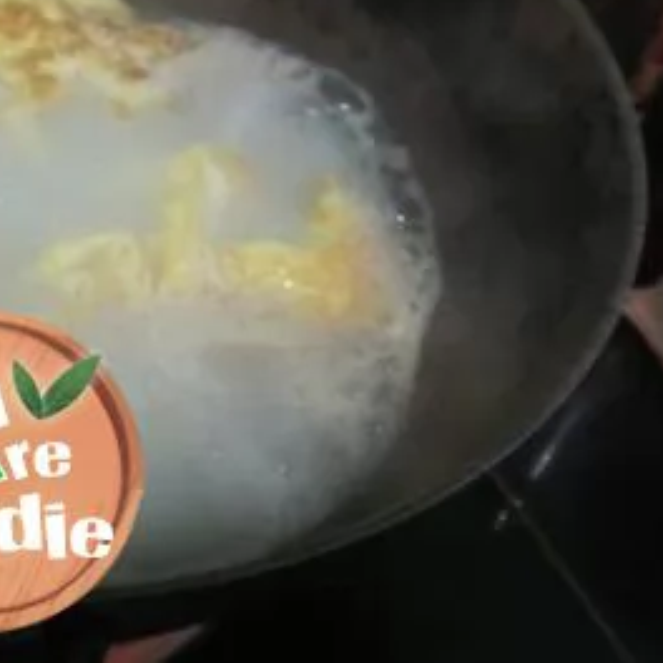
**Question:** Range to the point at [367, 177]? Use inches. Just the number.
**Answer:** 25.4

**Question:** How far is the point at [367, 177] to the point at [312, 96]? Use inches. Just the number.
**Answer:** 1.2

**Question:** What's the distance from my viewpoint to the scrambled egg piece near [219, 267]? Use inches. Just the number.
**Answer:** 24.1

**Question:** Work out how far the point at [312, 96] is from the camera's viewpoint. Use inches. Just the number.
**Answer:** 26.0

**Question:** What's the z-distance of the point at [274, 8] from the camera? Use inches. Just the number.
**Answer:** 26.5

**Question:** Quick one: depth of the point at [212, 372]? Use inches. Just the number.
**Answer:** 23.2

